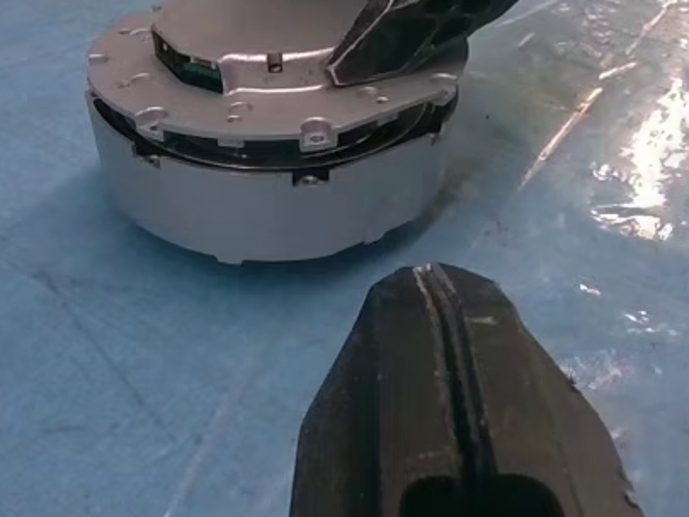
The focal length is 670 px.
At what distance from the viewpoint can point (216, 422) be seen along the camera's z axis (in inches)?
5.27

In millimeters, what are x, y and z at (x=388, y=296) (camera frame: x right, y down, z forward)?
(6, 5, 82)

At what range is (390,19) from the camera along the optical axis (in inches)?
5.30

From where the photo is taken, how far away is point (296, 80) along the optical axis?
14.2cm

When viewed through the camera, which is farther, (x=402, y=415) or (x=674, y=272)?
(x=674, y=272)

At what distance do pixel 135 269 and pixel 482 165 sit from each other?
0.354ft

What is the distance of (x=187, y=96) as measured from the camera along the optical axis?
5.57 inches

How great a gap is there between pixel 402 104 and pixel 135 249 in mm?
76

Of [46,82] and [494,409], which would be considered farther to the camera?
[46,82]

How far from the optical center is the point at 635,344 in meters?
0.156

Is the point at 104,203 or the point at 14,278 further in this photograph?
the point at 104,203

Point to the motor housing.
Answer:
(254, 204)

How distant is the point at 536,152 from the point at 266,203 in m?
0.110

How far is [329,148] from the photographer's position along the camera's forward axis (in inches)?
5.42

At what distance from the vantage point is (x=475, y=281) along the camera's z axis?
0.086 m

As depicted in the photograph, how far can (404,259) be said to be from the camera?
170mm

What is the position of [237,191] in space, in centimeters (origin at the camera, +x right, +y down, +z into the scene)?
(-2.2, -1.4, 13.8)

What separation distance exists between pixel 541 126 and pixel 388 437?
0.185m
